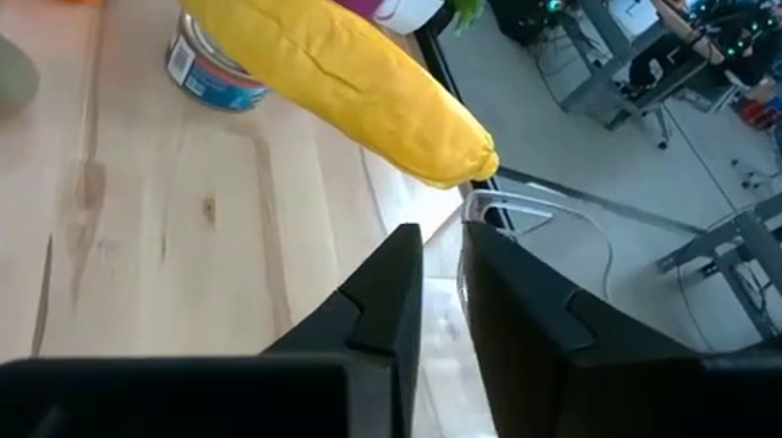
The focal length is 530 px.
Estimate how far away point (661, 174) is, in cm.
378.5
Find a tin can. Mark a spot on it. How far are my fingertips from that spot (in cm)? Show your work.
Where the fingertips would meet: pixel (455, 250), depth ≈ 10.9 cm
Tin can: pixel (207, 74), depth ≈ 36.4 cm
Ahead = object depth - fingertip depth = 36.4 - 10.9 = 25.5 cm
Right of the fingertips ≈ -14.7 cm
Down from the fingertips ≈ -7.8 cm
Distance = √(ahead² + right² + down²) = √(25.5² + (-14.7)² + (-7.8)²) = 30.4 cm
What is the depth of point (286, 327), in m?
0.318
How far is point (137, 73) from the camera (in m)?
0.363
